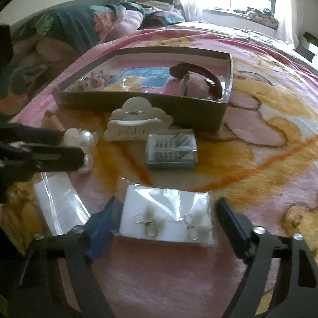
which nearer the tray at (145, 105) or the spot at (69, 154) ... the spot at (69, 154)
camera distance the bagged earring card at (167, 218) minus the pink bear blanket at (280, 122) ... -0.066 meters
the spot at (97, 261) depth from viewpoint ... 0.091 meters
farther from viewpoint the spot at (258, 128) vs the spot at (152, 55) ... the spot at (152, 55)
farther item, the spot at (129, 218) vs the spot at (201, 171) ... the spot at (201, 171)
